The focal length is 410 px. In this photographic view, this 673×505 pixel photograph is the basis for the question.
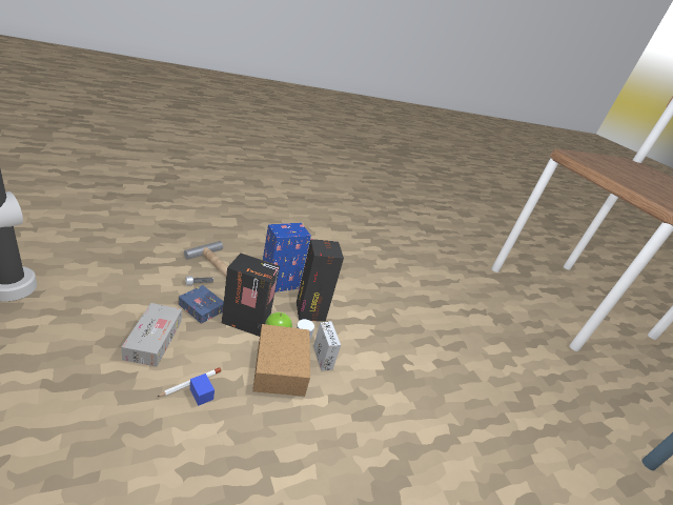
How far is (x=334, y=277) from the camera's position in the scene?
979 mm

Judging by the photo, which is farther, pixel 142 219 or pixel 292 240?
pixel 142 219

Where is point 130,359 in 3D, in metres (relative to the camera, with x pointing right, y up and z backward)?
(-0.415, -0.216, -0.823)

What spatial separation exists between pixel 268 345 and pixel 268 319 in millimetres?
94

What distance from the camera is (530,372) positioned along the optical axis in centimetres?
107.7

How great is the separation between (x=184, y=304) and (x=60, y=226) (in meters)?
0.478

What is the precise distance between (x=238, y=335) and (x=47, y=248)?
0.558m

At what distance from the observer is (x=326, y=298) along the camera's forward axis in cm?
101.3

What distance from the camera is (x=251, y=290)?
0.899m

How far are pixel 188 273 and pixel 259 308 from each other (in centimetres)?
29.2

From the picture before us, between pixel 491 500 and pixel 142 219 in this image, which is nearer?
pixel 491 500

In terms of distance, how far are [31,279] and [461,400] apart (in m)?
1.007

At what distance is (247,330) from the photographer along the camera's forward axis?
0.963m

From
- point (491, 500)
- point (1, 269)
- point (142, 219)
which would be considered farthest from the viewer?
point (142, 219)

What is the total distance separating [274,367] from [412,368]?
356mm

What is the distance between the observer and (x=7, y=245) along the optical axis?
83.6 centimetres

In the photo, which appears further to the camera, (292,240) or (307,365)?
(292,240)

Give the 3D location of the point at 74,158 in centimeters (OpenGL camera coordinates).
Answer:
(-94.5, 33.9, -146.9)

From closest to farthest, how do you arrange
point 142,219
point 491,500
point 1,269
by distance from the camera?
point 491,500
point 1,269
point 142,219

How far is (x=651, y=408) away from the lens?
1.069 meters

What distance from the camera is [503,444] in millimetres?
869

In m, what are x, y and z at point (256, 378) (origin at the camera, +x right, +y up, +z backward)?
(-0.160, -0.250, -0.813)

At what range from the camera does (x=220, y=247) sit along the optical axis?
1.196 m
